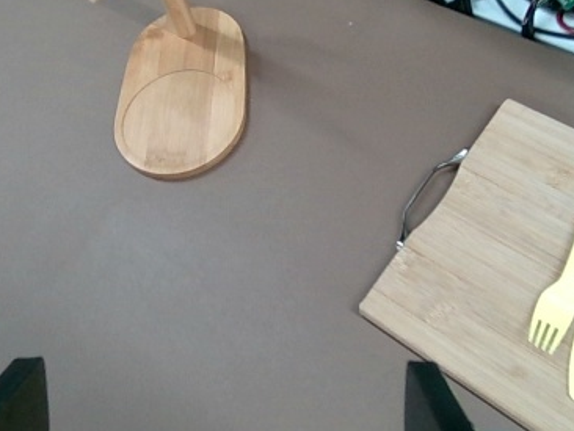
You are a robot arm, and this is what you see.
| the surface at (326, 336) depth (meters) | 0.500 |
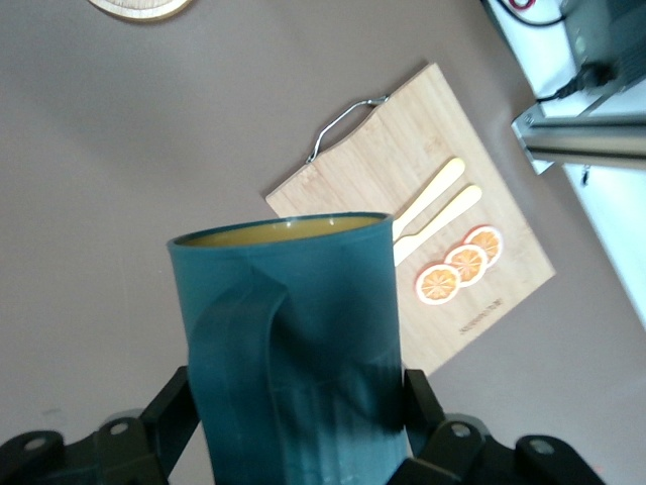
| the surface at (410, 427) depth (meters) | 0.137 |
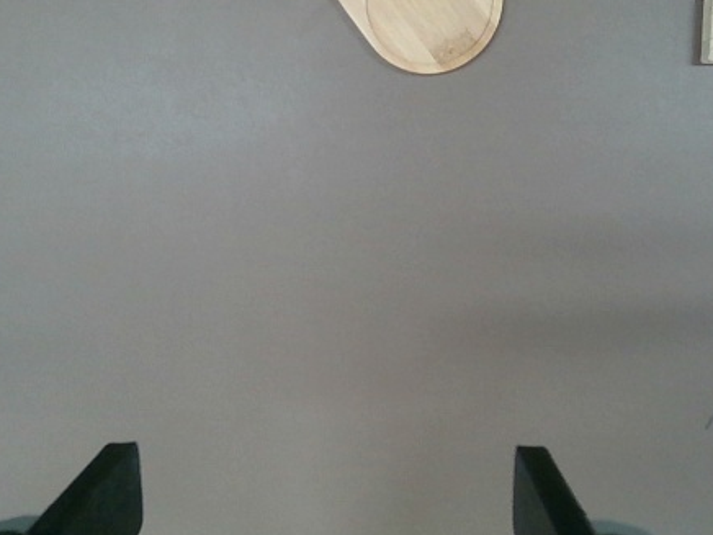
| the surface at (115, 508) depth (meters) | 0.139 |
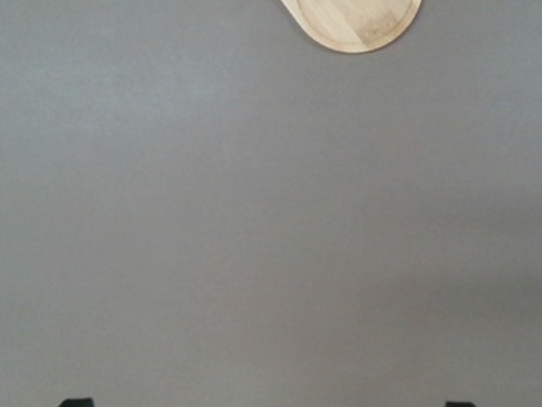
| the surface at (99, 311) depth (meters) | 0.656 |
